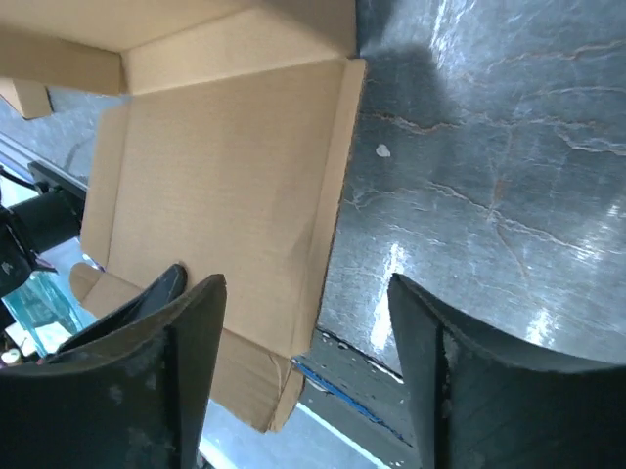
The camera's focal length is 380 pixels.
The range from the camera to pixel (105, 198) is 11.2 in.
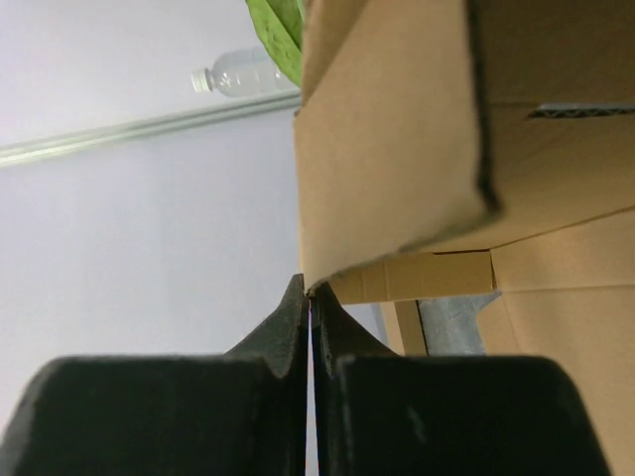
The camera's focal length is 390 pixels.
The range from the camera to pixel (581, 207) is 6.4 in.
